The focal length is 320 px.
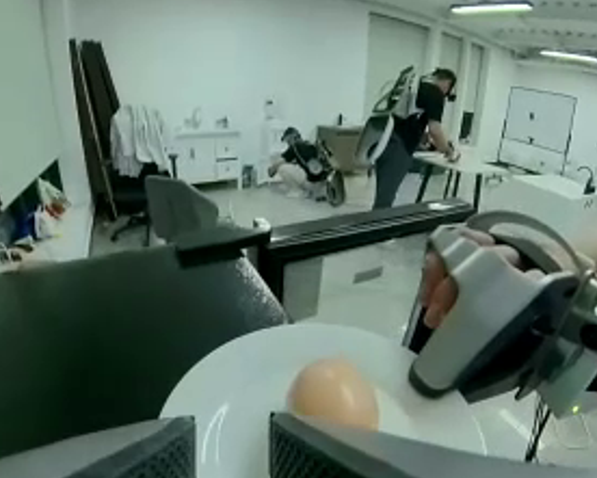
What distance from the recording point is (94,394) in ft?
0.545

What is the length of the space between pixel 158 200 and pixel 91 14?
3.087 meters

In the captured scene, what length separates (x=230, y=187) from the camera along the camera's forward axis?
4.307 m

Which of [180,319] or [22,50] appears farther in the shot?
[22,50]

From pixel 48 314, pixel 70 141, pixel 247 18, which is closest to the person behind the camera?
pixel 48 314

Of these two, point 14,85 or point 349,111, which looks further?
point 349,111

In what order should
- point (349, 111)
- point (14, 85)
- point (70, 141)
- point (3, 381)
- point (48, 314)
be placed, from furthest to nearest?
point (349, 111)
point (70, 141)
point (14, 85)
point (48, 314)
point (3, 381)

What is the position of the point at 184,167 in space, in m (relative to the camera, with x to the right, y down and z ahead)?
(-1.365, -0.895, 3.805)

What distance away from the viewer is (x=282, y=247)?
1.229 ft

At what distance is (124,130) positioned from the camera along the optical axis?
260.5 centimetres

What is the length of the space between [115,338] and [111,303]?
0.142ft

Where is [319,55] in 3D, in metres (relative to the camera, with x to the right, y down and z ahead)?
(0.365, -2.649, 4.481)

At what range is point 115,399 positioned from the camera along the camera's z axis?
0.168 m

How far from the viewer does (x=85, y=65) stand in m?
2.441

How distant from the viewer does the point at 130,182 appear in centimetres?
288.3

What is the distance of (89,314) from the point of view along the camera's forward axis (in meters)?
0.227

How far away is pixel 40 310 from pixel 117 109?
10.695 ft

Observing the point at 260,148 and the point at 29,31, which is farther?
the point at 260,148

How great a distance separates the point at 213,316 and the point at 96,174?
3406 mm

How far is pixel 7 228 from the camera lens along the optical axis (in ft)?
5.208

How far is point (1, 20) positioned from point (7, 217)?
3.991ft

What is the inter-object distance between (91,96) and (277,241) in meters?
3.236

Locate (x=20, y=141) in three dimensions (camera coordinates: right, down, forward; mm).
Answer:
(-1554, -596, 1428)
